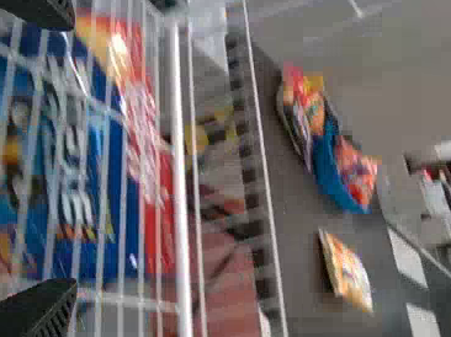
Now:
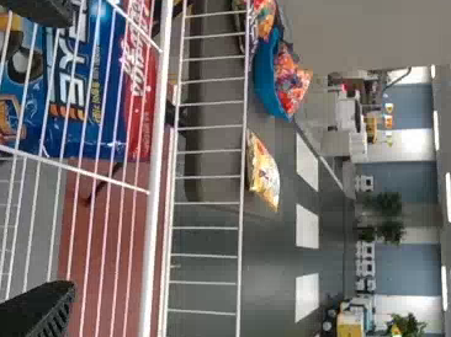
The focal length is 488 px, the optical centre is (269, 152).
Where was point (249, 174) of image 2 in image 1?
[331, 276]
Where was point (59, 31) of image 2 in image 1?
[59, 150]
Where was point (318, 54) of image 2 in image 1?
[382, 140]
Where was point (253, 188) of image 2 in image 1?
[339, 292]
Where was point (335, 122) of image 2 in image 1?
[427, 209]
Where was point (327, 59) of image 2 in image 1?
[392, 143]
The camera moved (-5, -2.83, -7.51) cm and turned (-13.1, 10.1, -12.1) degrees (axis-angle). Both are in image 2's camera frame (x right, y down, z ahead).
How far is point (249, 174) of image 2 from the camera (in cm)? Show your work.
Same point in image 1: (331, 276)
Lens distortion: small
With the camera's turn undone = (331, 276) rotated by (13.1, -10.1, 12.1) degrees = (229, 163)
Parallax in x = 229 - 249 = -20 px
Pixels from centre = 229 - 269 = -40 px
Depth = (focal length * move right - pixels from centre * move ahead) / parallax = (488 * (-5) - (-40) * (-7.51)) / (-20) = (-2440 - 300.4) / (-20) = -2740.4 / (-20) = 137.0 cm
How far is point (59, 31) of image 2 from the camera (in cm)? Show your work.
Same point in image 1: (59, 150)
Lens distortion: small
With the camera's turn undone = (59, 150) rotated by (13.1, -10.1, 12.1) degrees = (-45, -30)
Parallax in x = -45 - 59 = -104 px
Pixels from centre = -45 - 269 = -314 px
Depth = (focal length * move right - pixels from centre * move ahead) / parallax = (488 * (-5) - (-314) * (-7.51)) / (-104) = (-2440 - 2358.14) / (-104) = -4798.14 / (-104) = 46.1 cm
